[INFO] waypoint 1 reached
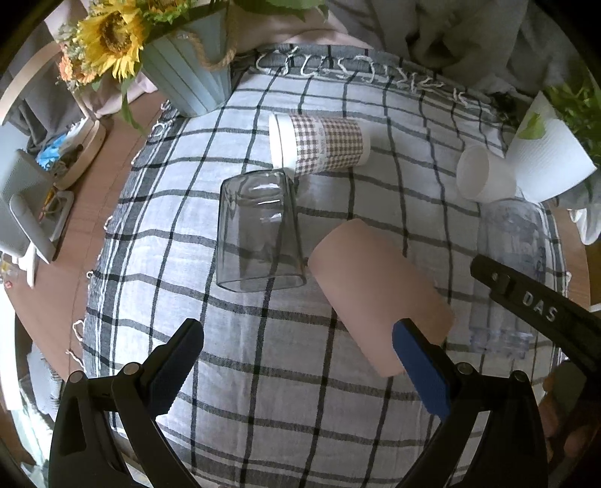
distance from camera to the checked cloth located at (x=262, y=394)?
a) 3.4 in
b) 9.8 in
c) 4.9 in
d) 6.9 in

d

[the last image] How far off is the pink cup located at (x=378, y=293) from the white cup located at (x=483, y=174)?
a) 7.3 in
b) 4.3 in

a

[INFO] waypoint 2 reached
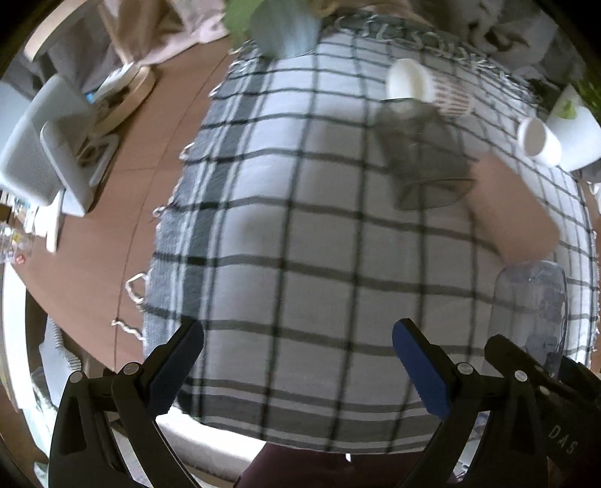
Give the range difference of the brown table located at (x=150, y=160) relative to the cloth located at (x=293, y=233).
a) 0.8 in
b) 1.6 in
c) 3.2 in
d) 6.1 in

b

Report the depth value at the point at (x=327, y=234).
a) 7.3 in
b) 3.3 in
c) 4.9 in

a

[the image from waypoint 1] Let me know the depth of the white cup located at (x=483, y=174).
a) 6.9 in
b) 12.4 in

a

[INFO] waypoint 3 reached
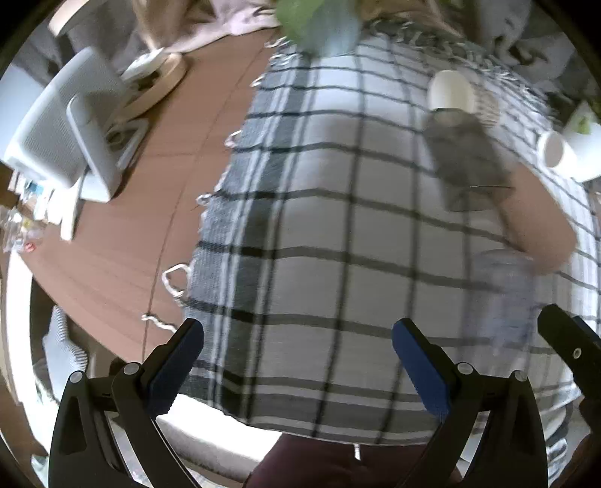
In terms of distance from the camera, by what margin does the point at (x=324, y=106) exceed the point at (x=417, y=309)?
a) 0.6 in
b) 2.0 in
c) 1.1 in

b

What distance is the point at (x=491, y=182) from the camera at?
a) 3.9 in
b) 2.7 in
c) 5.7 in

c

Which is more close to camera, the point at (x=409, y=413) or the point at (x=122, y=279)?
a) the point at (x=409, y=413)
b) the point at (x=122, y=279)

a

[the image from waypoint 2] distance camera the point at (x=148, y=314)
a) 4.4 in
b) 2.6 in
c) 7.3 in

c

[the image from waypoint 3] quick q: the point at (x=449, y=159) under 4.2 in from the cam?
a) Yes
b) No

b

